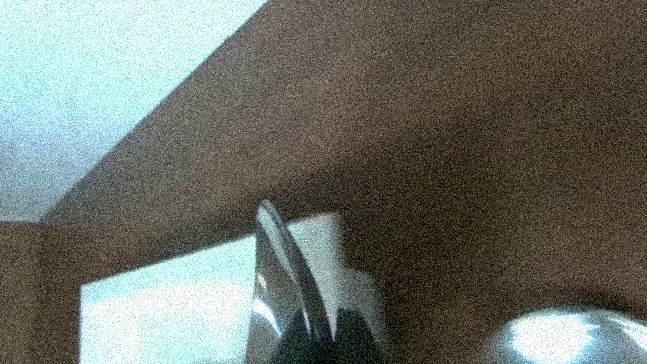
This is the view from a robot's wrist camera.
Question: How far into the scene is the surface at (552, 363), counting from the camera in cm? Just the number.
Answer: 18

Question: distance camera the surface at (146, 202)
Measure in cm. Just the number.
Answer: 55

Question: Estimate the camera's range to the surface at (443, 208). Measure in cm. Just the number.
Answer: 24

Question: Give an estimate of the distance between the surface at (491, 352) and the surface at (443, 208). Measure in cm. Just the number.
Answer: 7

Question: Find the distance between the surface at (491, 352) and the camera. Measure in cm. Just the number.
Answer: 20

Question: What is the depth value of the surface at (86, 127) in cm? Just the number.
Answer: 60

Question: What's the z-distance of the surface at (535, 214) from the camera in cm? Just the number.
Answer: 20

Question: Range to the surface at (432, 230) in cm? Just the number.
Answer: 25

